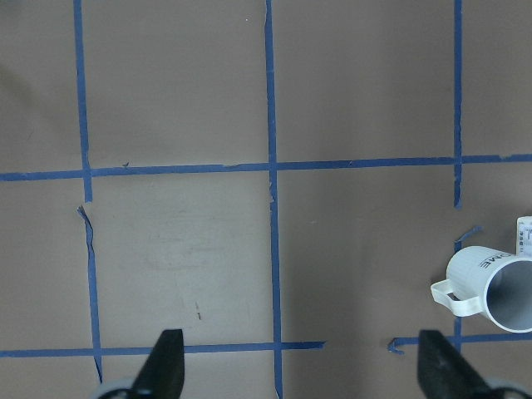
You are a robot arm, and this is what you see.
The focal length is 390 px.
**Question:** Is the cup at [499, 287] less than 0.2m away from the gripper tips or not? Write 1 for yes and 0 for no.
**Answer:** 0

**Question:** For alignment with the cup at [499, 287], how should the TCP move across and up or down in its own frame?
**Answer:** right by 0.286m / down by 0.093m

